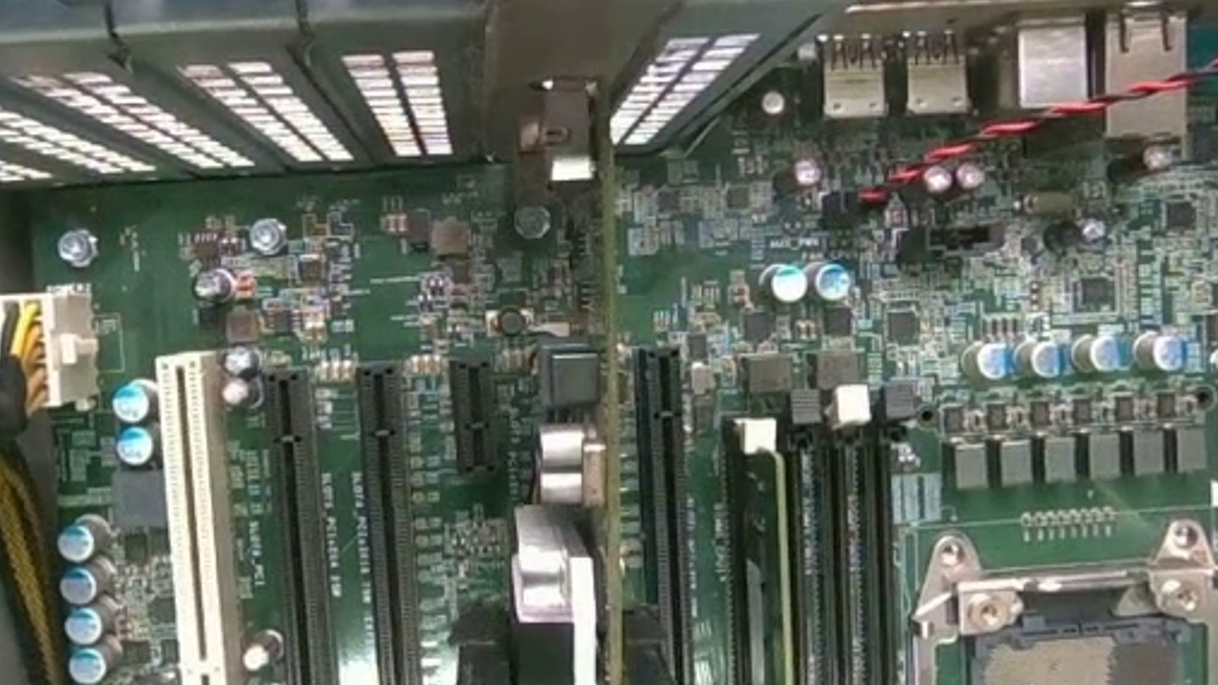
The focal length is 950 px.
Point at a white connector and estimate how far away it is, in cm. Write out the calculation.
Position in the image: (190, 380)
Opposite edges: (172, 552), (234, 547)
Apparent span = √((234 - 172)² + (552 - 547)²) = 62 px
Real span ≈ 1.4 cm
Depth = focal length · real span / apparent span = 950 · 1.4 / 62 = 21.5 cm
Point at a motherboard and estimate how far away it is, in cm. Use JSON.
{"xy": [938, 479], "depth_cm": 21.8}
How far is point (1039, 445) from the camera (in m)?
0.216
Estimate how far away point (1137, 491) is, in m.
0.220
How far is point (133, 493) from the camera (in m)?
0.206
